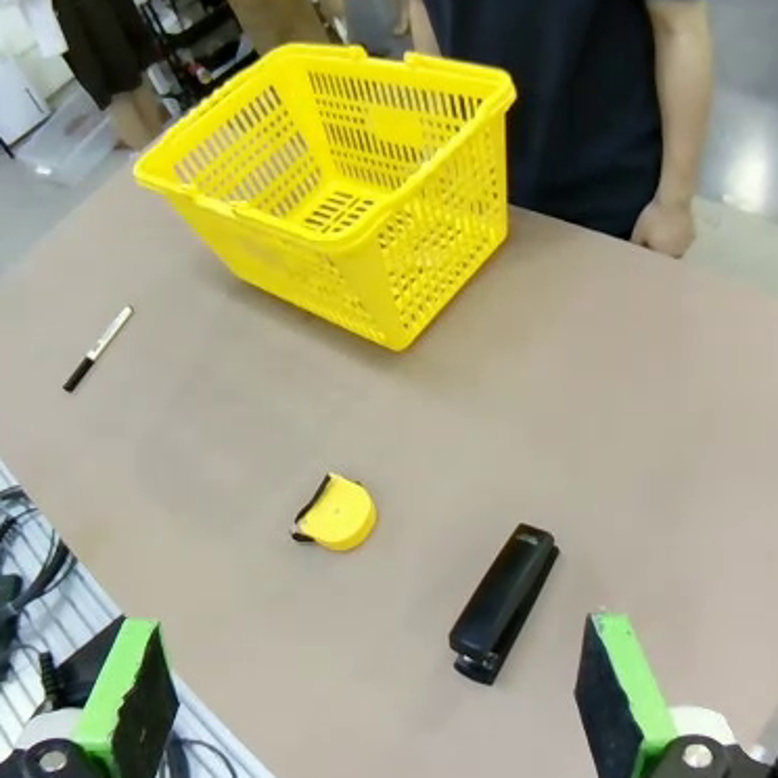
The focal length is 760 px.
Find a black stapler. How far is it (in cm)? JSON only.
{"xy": [482, 638], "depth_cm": 50.0}
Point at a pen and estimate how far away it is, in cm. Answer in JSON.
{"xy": [116, 327], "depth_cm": 92.6}
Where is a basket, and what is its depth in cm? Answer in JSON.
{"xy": [344, 174], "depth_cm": 92.6}
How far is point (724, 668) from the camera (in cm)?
46.8
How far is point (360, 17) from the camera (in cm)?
327.6
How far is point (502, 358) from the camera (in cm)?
69.7
